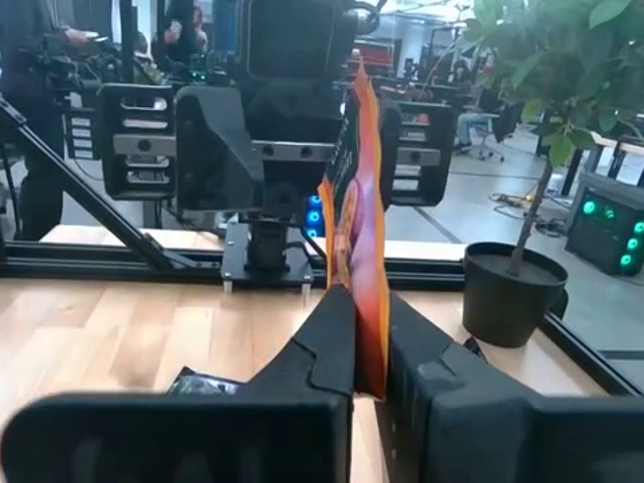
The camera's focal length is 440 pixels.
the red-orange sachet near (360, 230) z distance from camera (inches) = 4
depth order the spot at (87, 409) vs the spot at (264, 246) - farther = spot at (264, 246)
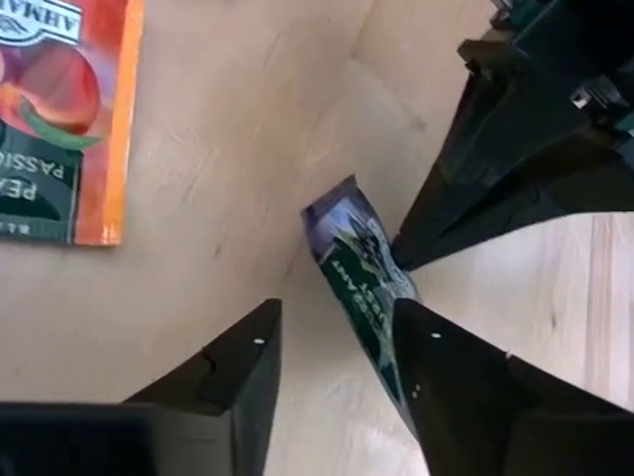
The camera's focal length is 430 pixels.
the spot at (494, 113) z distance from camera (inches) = 5
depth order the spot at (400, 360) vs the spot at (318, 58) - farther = spot at (318, 58)
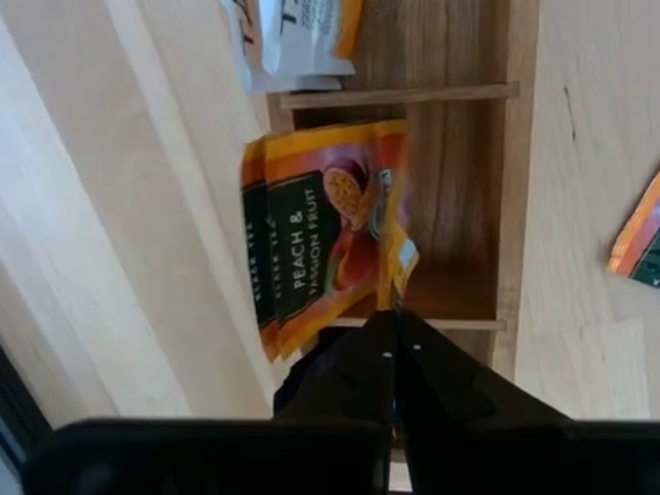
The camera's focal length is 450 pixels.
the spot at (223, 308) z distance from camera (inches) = 9
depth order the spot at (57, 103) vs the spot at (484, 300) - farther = spot at (57, 103)
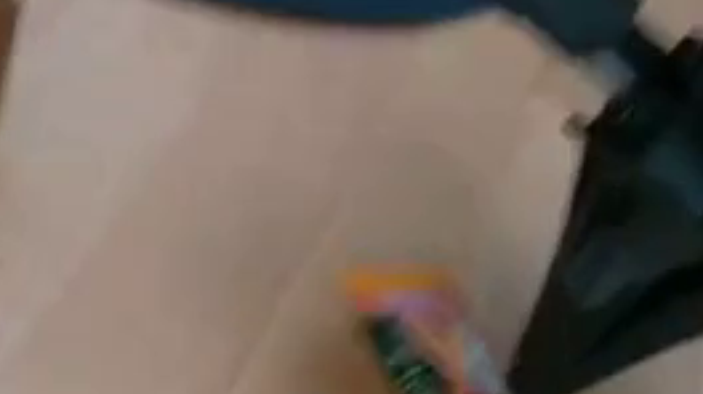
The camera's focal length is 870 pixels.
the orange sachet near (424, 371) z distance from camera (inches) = 9
